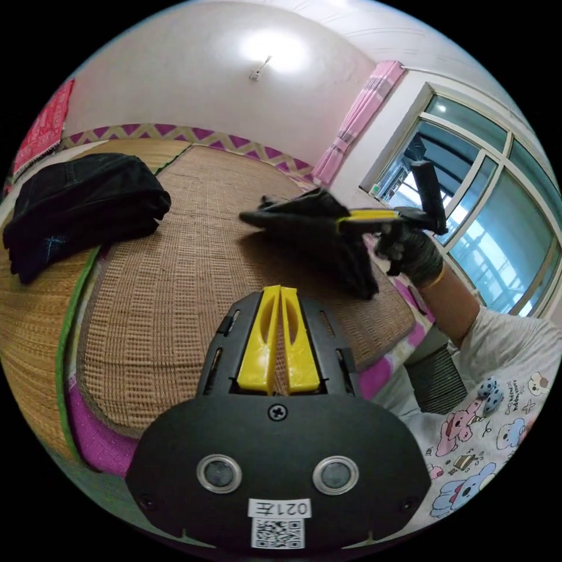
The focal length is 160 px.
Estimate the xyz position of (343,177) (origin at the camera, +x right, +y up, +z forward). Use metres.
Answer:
(0.626, 1.130, 1.454)

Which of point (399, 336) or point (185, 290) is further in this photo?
point (399, 336)

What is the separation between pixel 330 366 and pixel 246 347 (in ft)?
0.135

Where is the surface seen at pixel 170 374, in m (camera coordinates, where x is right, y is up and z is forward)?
(-0.128, -0.100, 0.142)

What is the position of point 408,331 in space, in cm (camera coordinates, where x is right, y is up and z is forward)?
(40.9, -15.4, 44.1)

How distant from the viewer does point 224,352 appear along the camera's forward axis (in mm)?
72

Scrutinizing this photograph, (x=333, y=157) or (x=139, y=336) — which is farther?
(x=333, y=157)

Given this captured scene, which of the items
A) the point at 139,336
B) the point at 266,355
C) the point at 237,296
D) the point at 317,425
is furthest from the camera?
the point at 237,296

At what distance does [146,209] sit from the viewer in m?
0.221

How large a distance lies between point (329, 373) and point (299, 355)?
0.016 metres

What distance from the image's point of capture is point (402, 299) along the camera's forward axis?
58.4 cm

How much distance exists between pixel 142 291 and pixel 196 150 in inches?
51.94

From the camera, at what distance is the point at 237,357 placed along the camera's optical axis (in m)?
0.071

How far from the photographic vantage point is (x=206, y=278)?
0.254m

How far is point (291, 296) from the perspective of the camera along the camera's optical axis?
11.2cm

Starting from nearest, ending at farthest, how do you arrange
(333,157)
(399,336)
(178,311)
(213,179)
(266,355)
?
(266,355), (178,311), (399,336), (213,179), (333,157)

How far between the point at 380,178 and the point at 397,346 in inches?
63.77

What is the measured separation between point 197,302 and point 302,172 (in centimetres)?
204.4

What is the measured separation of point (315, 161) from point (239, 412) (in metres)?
2.203

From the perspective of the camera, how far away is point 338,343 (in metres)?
0.078

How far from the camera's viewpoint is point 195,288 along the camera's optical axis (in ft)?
0.764

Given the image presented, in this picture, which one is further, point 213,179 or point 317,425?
point 213,179

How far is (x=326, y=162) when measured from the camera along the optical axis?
1445 mm
